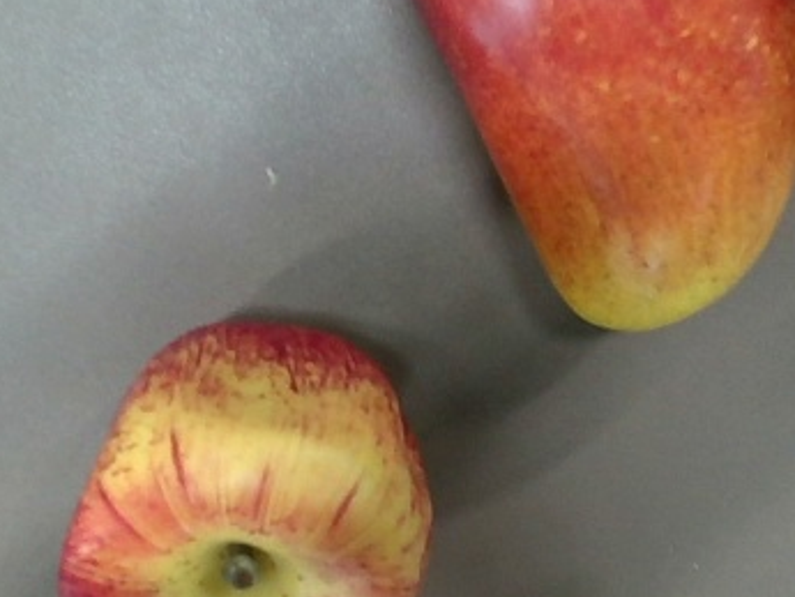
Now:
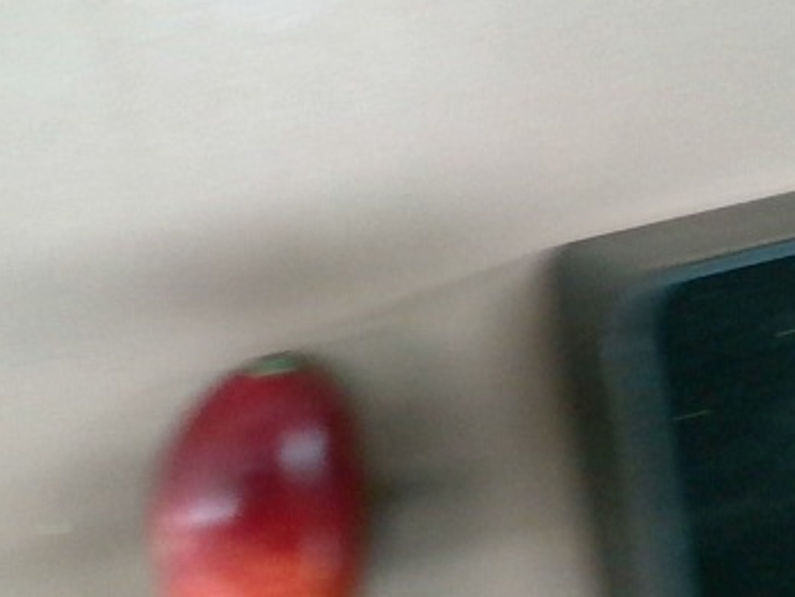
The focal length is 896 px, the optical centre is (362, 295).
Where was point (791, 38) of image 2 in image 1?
out of view
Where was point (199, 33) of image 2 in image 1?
out of view
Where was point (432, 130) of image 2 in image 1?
out of view
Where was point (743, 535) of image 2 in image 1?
out of view
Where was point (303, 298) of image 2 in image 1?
out of view
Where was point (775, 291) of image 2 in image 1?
out of view
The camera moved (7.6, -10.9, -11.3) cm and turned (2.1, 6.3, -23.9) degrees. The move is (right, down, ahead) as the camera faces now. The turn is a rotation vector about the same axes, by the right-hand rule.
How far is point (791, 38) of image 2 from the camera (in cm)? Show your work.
Same point in image 1: out of view, so can't triangulate
Estimated depth ~ 30.2 cm
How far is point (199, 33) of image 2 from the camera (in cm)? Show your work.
Same point in image 1: out of view, so can't triangulate
Estimated depth ~ 28.2 cm
